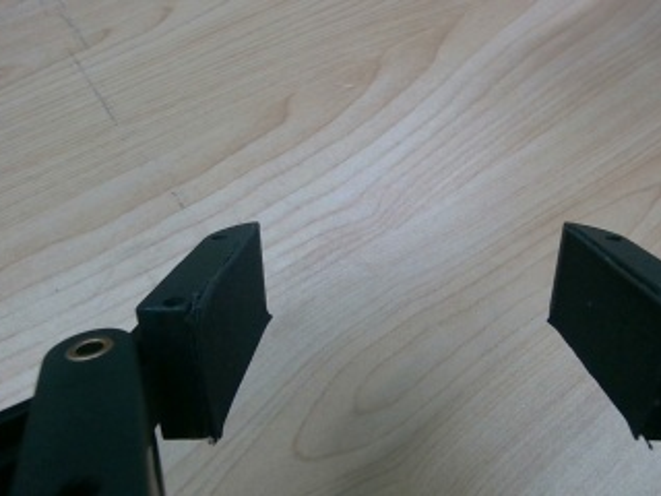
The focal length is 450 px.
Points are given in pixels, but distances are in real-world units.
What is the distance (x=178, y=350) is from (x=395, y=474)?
3.30 inches

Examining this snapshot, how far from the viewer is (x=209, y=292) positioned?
0.079 meters

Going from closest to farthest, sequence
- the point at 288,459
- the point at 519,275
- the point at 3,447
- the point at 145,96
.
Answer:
the point at 3,447 < the point at 288,459 < the point at 519,275 < the point at 145,96

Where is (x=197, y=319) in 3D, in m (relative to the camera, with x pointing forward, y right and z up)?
(0.073, -0.021, -0.011)

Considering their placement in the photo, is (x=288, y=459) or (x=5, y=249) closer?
(x=288, y=459)

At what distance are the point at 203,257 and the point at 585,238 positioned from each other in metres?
0.079

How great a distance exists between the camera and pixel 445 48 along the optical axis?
0.218 m

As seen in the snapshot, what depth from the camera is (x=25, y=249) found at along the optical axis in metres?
0.171

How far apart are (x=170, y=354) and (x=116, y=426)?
0.018 m

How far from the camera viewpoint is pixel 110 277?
16.3cm

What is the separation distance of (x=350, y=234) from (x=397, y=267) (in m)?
0.022

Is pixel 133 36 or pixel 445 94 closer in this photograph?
pixel 445 94

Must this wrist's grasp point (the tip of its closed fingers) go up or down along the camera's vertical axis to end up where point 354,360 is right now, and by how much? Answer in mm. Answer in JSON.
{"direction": "down", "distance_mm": 30}

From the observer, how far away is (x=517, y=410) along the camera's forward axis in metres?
0.133

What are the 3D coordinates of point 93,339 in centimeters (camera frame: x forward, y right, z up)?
(7.4, -3.7, -1.5)

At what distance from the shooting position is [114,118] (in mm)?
202

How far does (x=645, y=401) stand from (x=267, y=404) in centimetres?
10.2

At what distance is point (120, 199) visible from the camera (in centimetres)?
18.0

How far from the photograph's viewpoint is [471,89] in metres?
0.202

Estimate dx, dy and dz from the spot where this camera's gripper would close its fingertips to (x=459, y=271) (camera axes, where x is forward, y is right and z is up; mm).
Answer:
(46, 25, -2)

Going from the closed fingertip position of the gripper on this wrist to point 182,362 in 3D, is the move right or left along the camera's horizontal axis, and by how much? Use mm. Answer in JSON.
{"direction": "left", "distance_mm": 45}

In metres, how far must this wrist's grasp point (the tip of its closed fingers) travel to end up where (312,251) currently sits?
0.060

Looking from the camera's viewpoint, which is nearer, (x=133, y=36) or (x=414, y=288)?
(x=414, y=288)

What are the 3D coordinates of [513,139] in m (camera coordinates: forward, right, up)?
(0.186, 0.079, 0.047)

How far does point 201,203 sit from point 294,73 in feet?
0.266

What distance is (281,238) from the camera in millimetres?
168

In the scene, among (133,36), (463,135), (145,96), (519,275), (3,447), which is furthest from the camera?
(133,36)
